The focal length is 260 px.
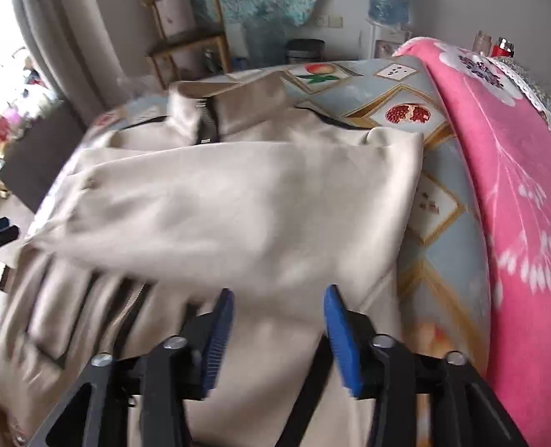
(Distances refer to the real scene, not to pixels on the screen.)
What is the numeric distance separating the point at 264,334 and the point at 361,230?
0.371 ft

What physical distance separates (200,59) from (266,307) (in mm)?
1896

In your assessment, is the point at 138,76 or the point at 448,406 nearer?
the point at 448,406

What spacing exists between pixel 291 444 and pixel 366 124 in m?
0.355

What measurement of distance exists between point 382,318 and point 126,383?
0.159 meters

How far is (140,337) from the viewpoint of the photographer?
0.581 ft

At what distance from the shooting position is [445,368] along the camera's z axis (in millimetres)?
59

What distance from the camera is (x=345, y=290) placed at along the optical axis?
181mm

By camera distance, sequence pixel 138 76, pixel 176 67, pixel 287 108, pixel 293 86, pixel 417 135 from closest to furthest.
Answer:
pixel 417 135, pixel 287 108, pixel 293 86, pixel 138 76, pixel 176 67

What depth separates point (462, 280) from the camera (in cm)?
16.8

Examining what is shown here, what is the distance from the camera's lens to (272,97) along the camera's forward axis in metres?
0.300

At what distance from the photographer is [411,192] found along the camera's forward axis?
0.207 meters

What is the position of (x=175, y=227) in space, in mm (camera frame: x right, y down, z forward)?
(-94, 3, 228)

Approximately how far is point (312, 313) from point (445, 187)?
184mm

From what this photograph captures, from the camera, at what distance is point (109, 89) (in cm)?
128.3

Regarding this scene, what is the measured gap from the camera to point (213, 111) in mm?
297

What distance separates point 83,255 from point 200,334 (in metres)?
0.242

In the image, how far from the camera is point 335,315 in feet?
0.311

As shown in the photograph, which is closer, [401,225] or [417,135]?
[401,225]

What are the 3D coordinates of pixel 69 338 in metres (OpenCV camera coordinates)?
(-0.210, 0.114, 0.177)

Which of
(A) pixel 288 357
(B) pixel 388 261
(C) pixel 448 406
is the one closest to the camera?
(C) pixel 448 406

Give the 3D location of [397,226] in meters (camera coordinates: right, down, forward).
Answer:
(0.101, 0.002, 0.196)

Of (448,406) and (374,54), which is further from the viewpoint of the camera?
(374,54)
